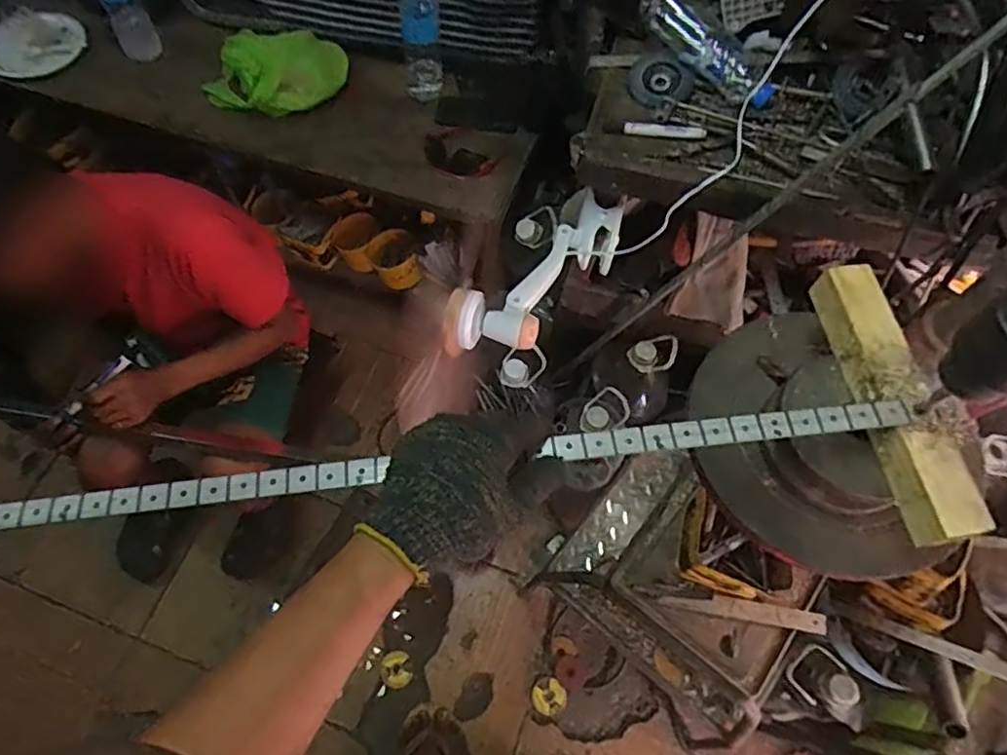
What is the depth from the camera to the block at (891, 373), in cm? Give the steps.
Edges: (851, 265), (967, 539)
True size parallel to the image plane ~ 23.8 cm
Apparent size = sqrt((967 - 851)**2 + (539 - 265)**2) = 298 px
Focal length ~ 630 px
Distance = focal length * true size / apparent size = 630 * 23.8 / 298 = 50.3 cm
